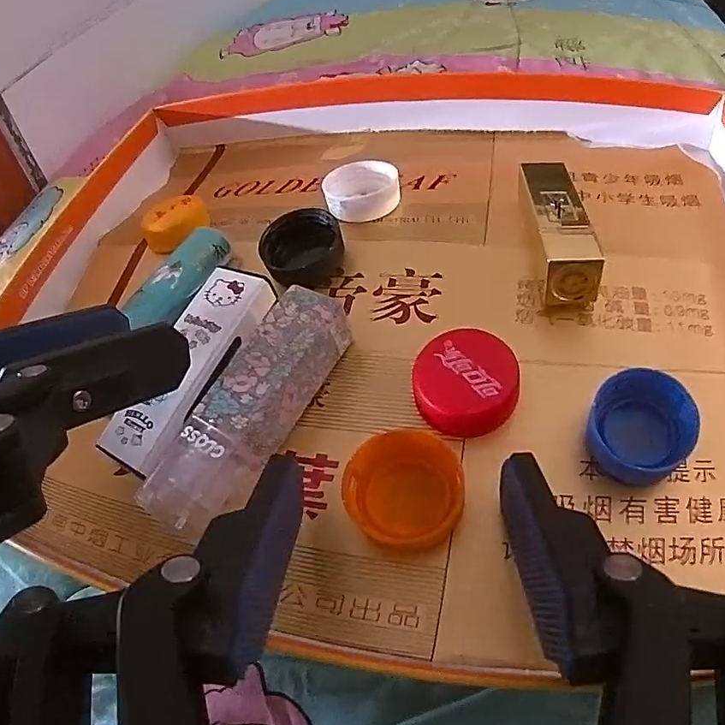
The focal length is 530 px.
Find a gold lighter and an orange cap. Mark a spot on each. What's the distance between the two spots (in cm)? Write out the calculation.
Gold lighter: at (574, 260), depth ~ 14.7 cm
Orange cap: at (403, 480), depth ~ 13.0 cm
Offset in the image plane ~ 7.7 cm
Depth offset = 14.7 - 13.0 = 1.7 cm
Straight-line distance = sqrt(offset in the image plane**2 + depth offset**2) = sqrt(7.7**2 + 1.7**2) = 7.9 cm
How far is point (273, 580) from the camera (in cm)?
9.0
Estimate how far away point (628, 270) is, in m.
0.169
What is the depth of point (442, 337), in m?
0.148
